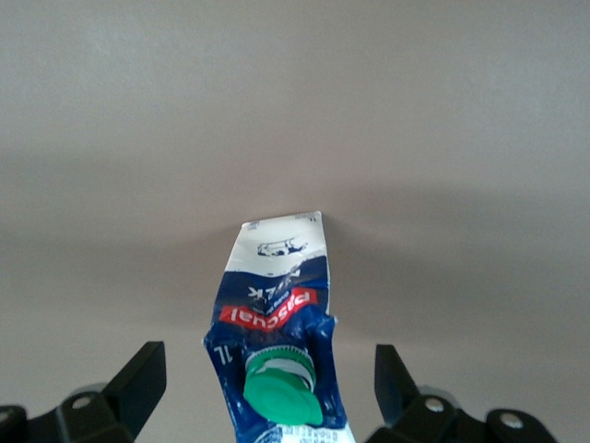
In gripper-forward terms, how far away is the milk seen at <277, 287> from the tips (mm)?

Around 47 millimeters to go.

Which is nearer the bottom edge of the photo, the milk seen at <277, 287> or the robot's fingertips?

The robot's fingertips are nearer the bottom of the photo than the milk seen at <277, 287>.

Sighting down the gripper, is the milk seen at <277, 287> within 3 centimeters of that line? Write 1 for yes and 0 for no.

1

